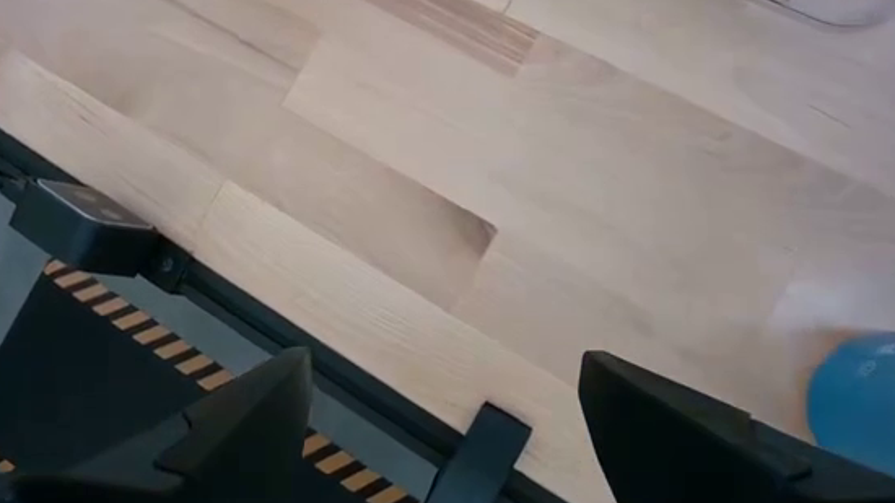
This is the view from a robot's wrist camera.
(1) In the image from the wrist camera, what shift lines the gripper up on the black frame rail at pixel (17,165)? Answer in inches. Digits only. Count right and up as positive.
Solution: [-9.2, 0.3]
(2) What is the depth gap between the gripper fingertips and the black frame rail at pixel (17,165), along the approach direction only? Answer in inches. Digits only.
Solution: 8.3
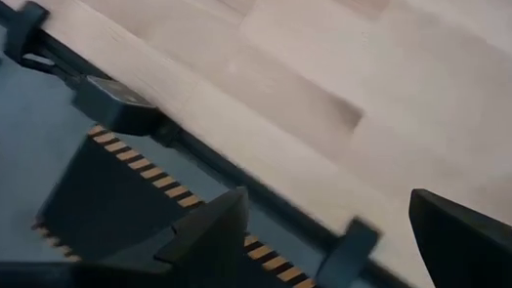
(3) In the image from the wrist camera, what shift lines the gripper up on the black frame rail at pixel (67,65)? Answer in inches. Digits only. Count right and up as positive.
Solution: [-9.4, 0.7]
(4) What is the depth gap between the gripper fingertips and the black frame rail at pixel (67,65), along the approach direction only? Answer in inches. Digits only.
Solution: 8.5
